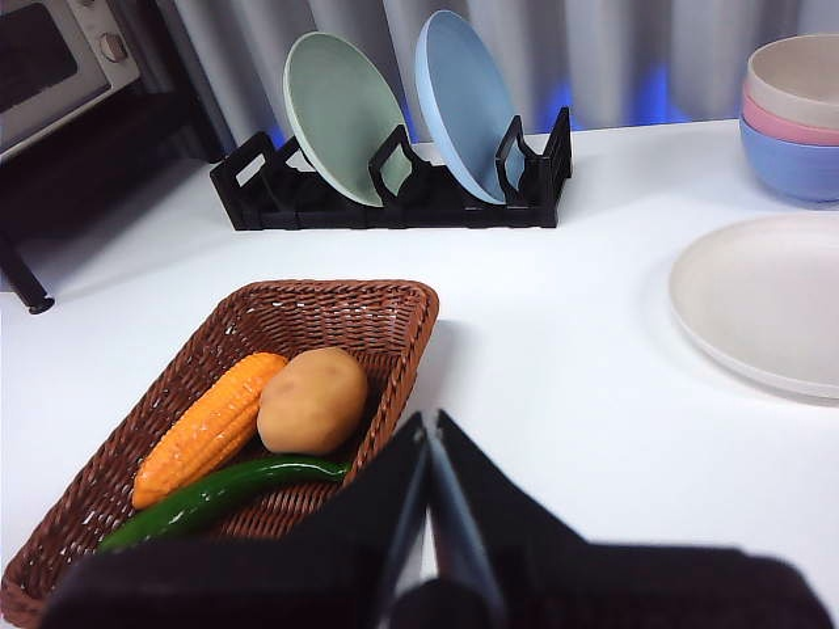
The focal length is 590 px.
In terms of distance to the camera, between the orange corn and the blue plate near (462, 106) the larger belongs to the blue plate.
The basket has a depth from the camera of 0.487 m.
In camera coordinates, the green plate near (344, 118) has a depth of 0.668 m.
